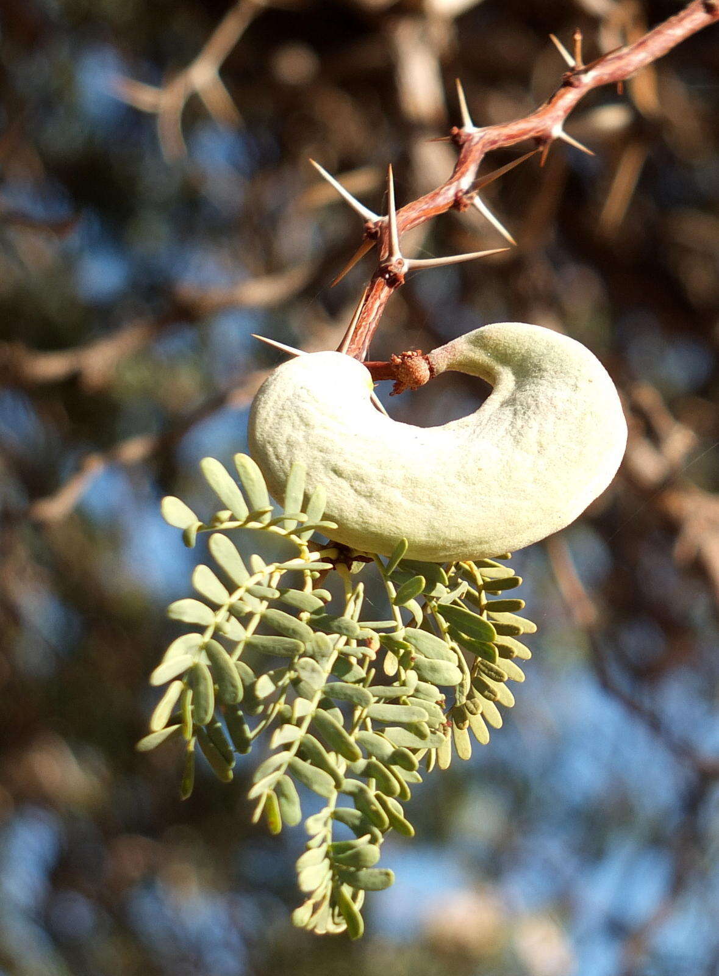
Q: What's the span of the curved seed pod @ [450, 460] along its longest direction?
A: 6.8 cm
Q: How far away from the viewer does the white thorn @ [304, 354] sit?
A: 28.5 cm
Q: What would the white thorn @ [304, 354] measure tip to tip?
A: 3.1 cm
Q: Depth estimate for the curved seed pod @ [450, 460], please.
A: 26.9 cm
